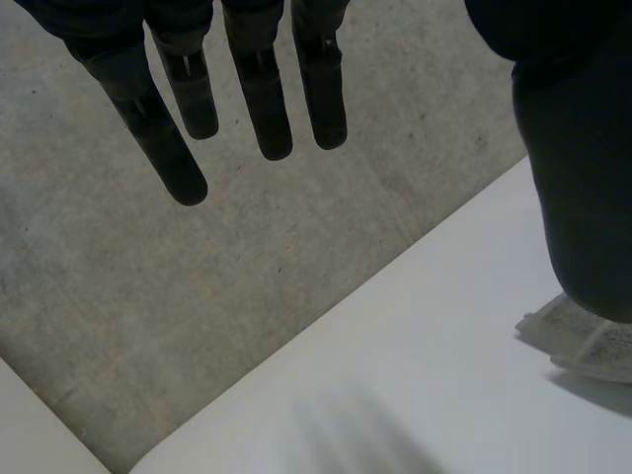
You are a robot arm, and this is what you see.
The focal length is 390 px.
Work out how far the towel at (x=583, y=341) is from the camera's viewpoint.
Measured from the camera, the towel at (x=583, y=341) is 10.6 in away.
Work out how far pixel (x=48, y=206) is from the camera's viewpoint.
Measured from the camera, pixel (x=48, y=206) is 19.9 in away.
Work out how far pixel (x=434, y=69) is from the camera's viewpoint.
Measured from the camera, pixel (x=434, y=69) is 25.7 in away.
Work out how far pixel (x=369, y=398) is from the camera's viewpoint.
Measured from the camera, pixel (x=369, y=398) is 15.0 in away.
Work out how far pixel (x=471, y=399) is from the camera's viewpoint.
Measured from the camera, pixel (x=471, y=399) is 12.0 in away.
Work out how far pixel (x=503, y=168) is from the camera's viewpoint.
Measured from the camera, pixel (x=503, y=168) is 27.6 in away.
